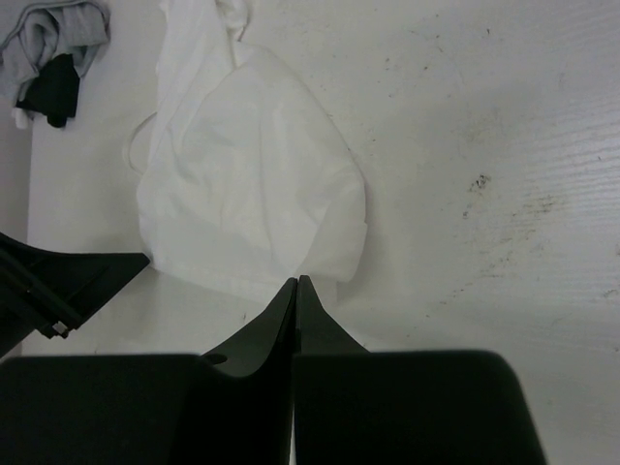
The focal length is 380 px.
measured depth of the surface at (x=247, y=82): 0.30 m
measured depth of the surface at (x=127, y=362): 0.03 m
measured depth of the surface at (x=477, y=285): 0.20 m
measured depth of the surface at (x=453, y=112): 0.21 m
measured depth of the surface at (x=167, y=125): 0.38 m
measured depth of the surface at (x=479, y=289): 0.20 m
